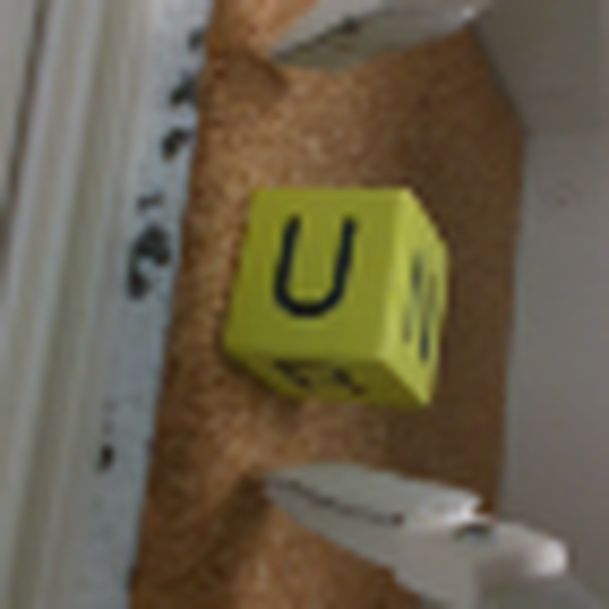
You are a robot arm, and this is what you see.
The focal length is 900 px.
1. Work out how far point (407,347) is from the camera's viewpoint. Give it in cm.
15.9 cm
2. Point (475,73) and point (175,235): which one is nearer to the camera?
point (175,235)
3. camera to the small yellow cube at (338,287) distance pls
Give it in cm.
15.4 cm
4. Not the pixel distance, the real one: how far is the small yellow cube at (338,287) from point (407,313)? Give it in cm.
1.4 cm
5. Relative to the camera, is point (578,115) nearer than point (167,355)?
no
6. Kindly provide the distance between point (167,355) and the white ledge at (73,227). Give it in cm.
2.6 cm
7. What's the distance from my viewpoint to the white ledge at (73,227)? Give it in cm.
14.0 cm
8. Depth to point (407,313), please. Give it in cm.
15.8 cm
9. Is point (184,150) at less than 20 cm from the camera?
yes
